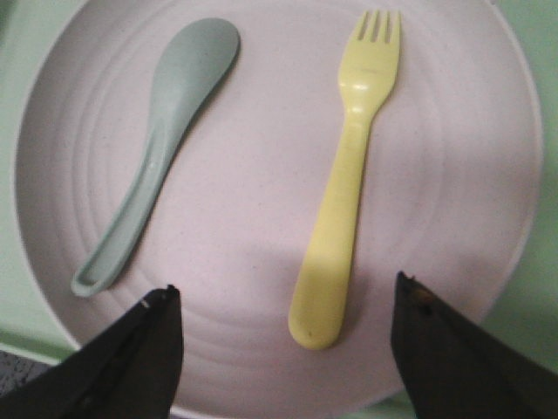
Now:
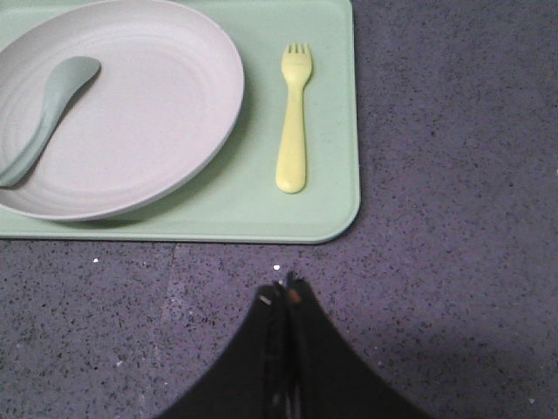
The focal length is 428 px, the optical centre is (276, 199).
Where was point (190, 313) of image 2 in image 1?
out of view
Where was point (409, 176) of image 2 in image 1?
out of view
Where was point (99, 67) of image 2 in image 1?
[238, 44]
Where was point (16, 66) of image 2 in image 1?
[98, 35]
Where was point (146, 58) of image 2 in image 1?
[320, 29]
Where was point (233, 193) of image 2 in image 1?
hidden
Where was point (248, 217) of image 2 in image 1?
out of view
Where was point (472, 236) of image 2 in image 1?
out of view
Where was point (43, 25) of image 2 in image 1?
out of view
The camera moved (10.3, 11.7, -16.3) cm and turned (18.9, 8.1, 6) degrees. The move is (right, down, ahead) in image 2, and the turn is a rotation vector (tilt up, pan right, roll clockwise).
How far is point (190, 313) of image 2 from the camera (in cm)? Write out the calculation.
Same point in image 1: out of view, so can't triangulate
Depth by eye ≈ 27.8 cm
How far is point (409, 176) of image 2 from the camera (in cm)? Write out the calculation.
Same point in image 1: out of view, so can't triangulate
Depth by eye ≈ 31.7 cm
